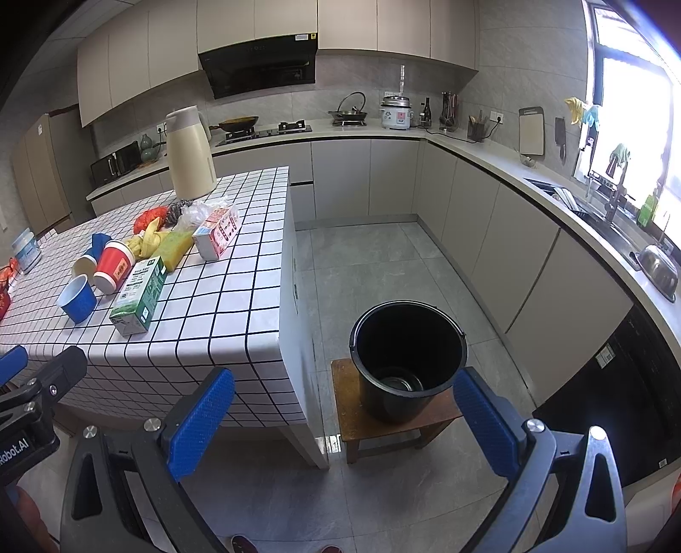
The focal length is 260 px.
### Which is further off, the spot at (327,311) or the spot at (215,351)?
The spot at (327,311).

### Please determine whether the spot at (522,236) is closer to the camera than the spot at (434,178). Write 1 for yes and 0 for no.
1

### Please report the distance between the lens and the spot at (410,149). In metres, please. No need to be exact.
~1.8 meters.

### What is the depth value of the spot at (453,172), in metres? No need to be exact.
~1.4 meters.

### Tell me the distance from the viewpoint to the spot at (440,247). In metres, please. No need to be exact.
~1.9 meters.

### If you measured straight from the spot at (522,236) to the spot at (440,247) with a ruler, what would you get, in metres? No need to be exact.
~0.9 meters.

